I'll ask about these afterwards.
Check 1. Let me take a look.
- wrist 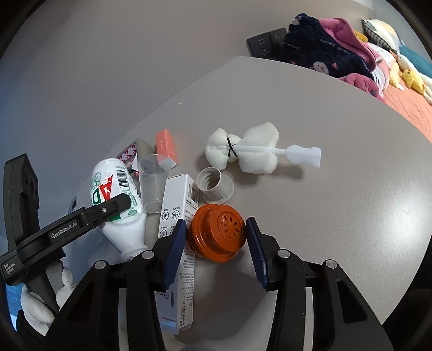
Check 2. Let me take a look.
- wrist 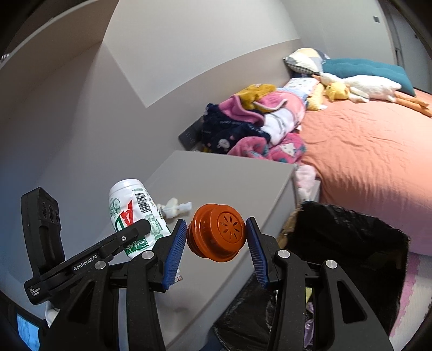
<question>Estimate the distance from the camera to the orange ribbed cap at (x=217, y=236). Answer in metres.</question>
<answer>Approximately 0.102 meters</answer>
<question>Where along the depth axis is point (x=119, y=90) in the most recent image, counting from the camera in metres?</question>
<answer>Approximately 0.452 meters</answer>
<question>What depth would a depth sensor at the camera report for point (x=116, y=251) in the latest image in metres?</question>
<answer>Approximately 0.129 meters</answer>
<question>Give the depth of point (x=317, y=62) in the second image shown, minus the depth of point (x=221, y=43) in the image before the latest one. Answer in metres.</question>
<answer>0.789 meters</answer>
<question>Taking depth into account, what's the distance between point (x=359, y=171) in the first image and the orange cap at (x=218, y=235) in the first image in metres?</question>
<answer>Approximately 0.143 meters</answer>
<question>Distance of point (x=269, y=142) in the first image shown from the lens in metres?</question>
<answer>Approximately 0.138 meters</answer>
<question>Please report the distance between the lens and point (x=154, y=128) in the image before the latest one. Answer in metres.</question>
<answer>Approximately 0.286 meters</answer>
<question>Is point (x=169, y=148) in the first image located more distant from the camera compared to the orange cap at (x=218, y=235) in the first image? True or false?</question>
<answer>True</answer>
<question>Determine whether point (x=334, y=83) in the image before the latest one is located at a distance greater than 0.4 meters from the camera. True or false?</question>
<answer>False</answer>
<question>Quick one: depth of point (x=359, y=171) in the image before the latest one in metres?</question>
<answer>Approximately 0.115 meters</answer>
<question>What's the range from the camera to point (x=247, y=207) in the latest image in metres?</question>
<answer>Approximately 0.316 meters</answer>
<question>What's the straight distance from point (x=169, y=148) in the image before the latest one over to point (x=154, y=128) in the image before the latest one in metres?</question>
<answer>Approximately 0.110 meters</answer>
